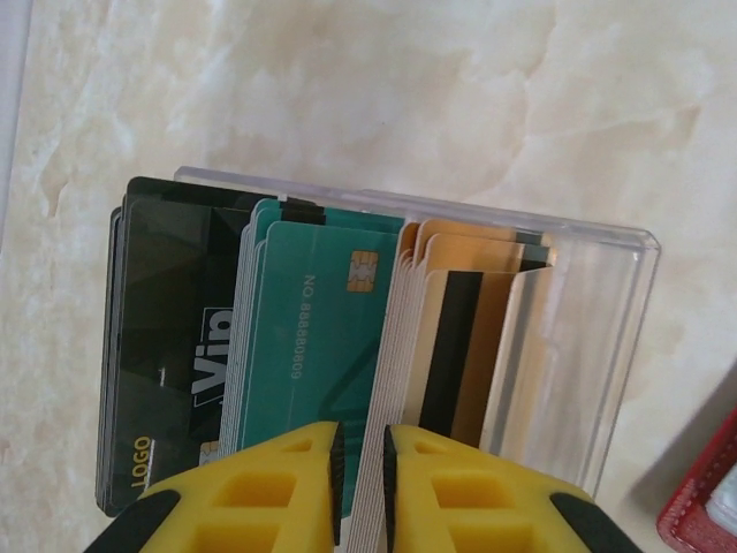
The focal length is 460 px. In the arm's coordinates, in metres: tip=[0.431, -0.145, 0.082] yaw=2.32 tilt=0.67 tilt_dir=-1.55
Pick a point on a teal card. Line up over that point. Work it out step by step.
Teal card: pixel (326, 275)
Where the gripper would land: (388, 429)
Offset right in the image ~ -0.019 m
Offset up in the image ~ 0.035 m
Image right, in the arm's axes = (cos(yaw), sin(yaw)) = (cos(2.32), sin(2.32)) = (-0.681, 0.732)
Image up, in the arm's axes = (-sin(yaw), cos(yaw)) = (-0.732, -0.681)
Move = offset right * image right + offset up * image up = -0.019 * (-0.681, 0.732) + 0.035 * (-0.732, -0.681) = (-0.013, -0.038) m
Target = tip + move = (0.431, -0.145) + (-0.013, -0.038) = (0.418, -0.183) m
Length of the move = sqrt((-0.013)**2 + (-0.038)**2) = 0.040 m
Already lined up (within 0.02 m)? 0.040 >= 0.02, so no
